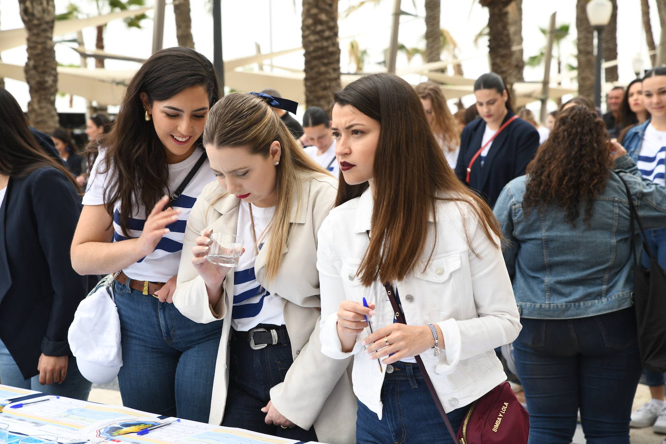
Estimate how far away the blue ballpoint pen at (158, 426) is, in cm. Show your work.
Edge pixels: (136, 434), (175, 419)
Actual size parallel to the image plane ≈ 12.4 cm
Size in pixels = √((175 − 136)² + (434 − 419)²) = 42 px
Focal length ≈ 640 px
Distance from the camera = focal length × actual size / size in pixels = 640 × 12.4 / 42 = 189.0 cm
